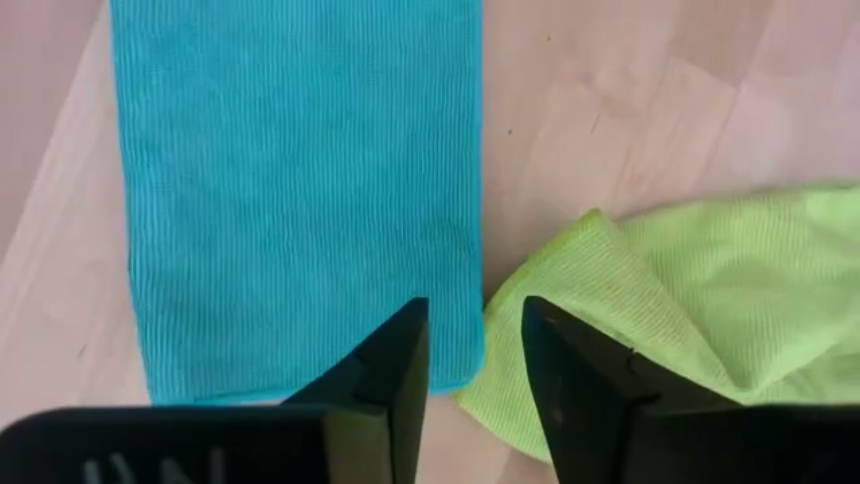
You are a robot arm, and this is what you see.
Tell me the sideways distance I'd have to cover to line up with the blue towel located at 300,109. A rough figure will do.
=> 67 mm to the left
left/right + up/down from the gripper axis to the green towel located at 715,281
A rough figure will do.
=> 119 mm to the right and 27 mm down
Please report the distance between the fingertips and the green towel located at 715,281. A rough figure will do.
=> around 148 mm
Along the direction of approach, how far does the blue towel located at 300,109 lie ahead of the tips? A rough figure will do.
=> around 95 mm
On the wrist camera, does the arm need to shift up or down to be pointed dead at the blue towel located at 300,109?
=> up
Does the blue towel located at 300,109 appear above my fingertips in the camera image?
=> yes
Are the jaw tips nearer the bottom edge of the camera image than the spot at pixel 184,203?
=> yes
